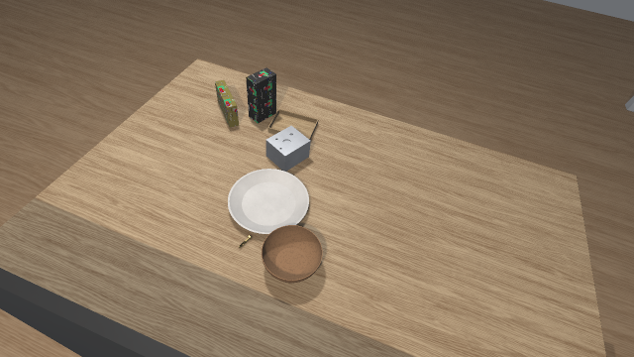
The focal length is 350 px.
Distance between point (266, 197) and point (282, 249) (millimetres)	157
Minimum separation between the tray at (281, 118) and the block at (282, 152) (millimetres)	14
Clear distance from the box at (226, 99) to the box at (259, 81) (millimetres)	41
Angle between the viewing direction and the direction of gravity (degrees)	40
